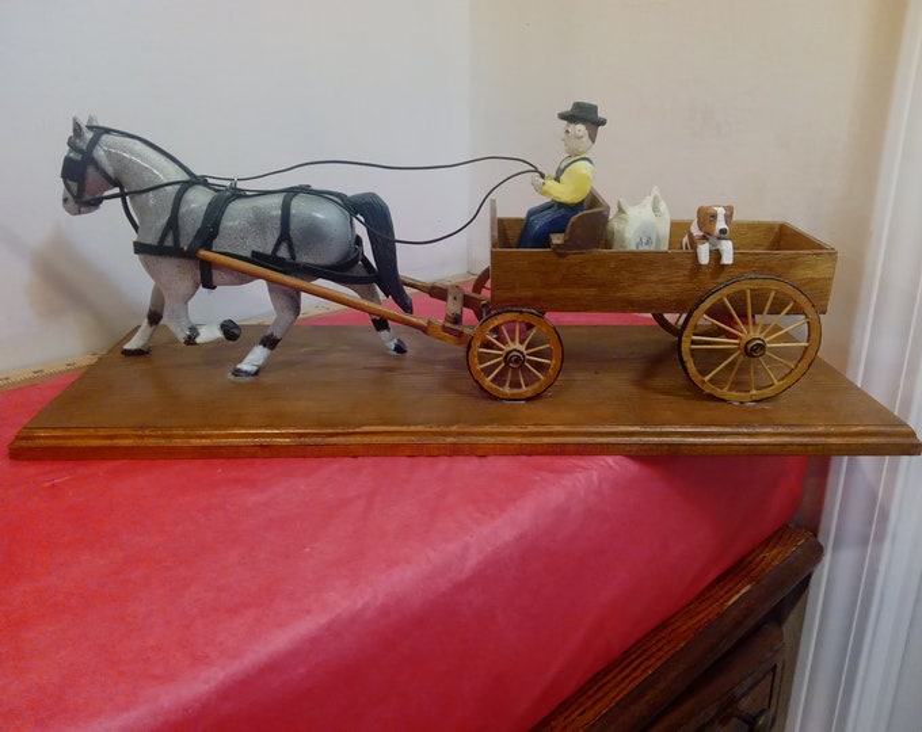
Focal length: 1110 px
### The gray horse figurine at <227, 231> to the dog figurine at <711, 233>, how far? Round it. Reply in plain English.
About 36cm apart.

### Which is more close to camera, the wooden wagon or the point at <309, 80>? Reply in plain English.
the wooden wagon

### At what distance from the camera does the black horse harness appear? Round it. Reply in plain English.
82cm.

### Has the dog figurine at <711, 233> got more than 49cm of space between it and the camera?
Yes

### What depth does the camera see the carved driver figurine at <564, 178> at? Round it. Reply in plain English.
About 81cm.

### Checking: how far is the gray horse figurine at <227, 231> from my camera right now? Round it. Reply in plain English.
82cm.

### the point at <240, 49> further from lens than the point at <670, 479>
Yes

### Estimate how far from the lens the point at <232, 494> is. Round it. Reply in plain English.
I'd say 74cm.

